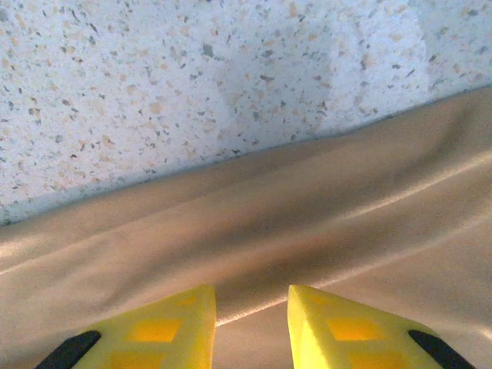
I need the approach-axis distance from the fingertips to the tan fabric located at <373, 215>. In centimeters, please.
Around 2.7 cm

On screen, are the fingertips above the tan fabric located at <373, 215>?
No

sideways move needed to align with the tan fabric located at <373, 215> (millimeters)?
Right by 45 mm

